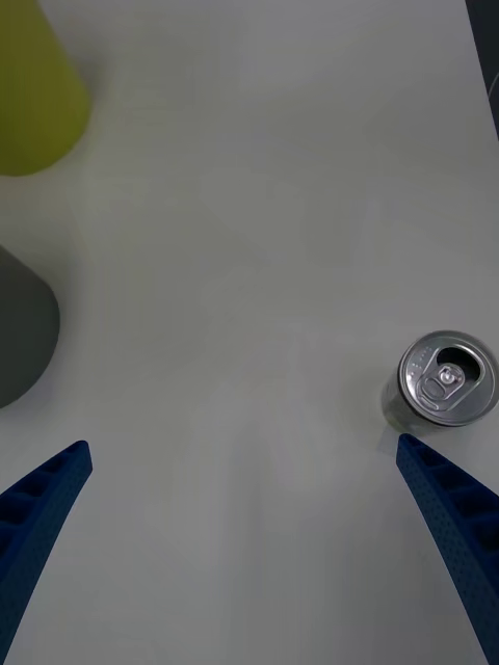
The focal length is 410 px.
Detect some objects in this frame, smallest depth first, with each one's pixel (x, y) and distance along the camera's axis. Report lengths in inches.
1. silver soda can: [445, 379]; 8.6 in
2. dark gray cup: [29, 310]; 14.1 in
3. yellow-green cup: [45, 103]; 16.7 in

